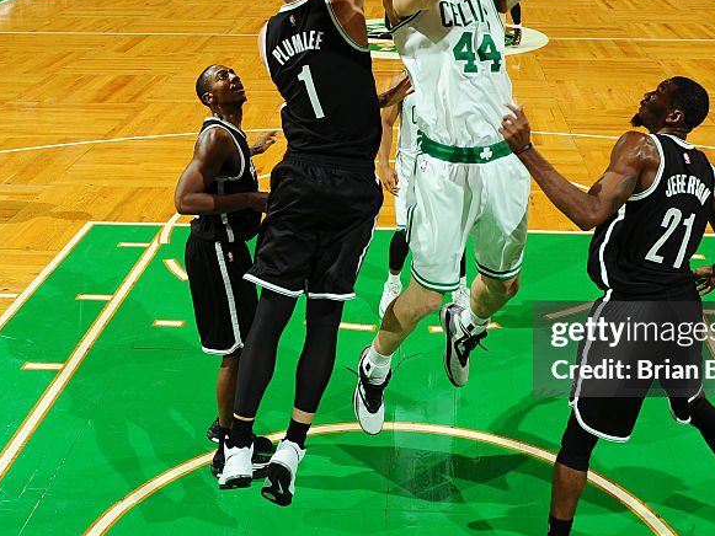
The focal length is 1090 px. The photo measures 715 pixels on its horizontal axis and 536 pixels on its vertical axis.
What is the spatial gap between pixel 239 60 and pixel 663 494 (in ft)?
32.0

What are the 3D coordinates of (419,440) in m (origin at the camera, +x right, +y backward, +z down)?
(0.29, -5.06, 0.79)

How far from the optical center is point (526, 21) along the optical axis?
16264mm

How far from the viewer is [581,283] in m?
6.78

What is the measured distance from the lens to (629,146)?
12.2 ft

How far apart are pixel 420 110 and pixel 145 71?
848cm

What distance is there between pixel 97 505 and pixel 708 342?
3.31m

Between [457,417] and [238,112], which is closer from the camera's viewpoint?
[238,112]

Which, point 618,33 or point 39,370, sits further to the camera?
point 618,33

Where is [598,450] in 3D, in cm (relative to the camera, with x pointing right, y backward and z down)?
(111, -500, 84)

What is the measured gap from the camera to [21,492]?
4.68 m

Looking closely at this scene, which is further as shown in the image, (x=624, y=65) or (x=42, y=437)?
(x=624, y=65)

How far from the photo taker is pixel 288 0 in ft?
14.5

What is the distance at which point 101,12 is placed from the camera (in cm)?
1715

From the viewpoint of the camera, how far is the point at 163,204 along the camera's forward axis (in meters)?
8.26

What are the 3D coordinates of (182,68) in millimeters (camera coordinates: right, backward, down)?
(-2067, -12896, -2371)

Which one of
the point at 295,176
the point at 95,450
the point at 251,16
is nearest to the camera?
the point at 295,176

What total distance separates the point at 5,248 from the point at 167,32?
27.8ft

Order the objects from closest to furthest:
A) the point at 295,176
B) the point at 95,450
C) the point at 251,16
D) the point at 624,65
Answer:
1. the point at 295,176
2. the point at 95,450
3. the point at 624,65
4. the point at 251,16

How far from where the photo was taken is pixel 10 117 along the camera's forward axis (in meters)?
10.7

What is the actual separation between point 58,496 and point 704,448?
2852mm

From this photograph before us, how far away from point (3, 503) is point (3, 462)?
1.09 ft

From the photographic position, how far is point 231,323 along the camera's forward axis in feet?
14.7
